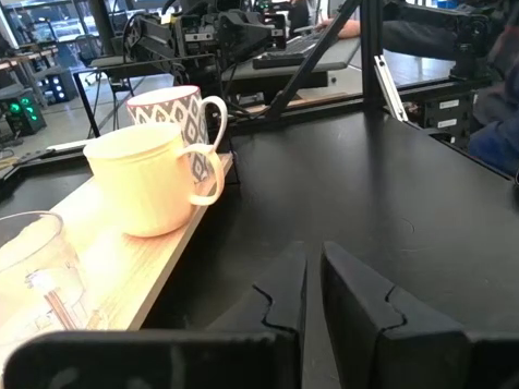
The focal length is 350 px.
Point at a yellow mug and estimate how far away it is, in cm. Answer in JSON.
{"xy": [143, 177], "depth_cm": 29.6}
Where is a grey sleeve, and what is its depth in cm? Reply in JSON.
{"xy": [420, 43], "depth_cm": 89.9}
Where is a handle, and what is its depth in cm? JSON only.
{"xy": [206, 149], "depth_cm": 30.8}
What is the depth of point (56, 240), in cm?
19.7
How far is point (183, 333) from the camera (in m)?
0.035
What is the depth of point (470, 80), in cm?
78.7
